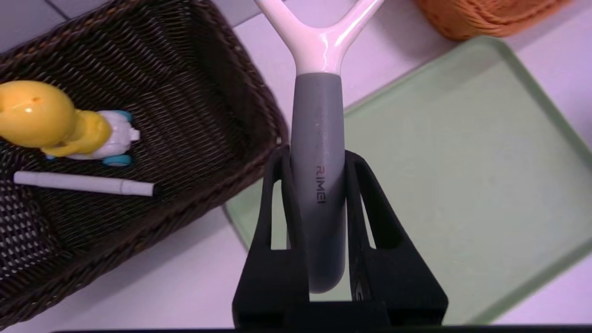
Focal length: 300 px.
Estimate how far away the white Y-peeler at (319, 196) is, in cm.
10.0
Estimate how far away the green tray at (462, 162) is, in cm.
33.0
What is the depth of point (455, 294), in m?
0.313
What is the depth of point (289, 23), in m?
0.098
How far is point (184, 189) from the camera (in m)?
0.329
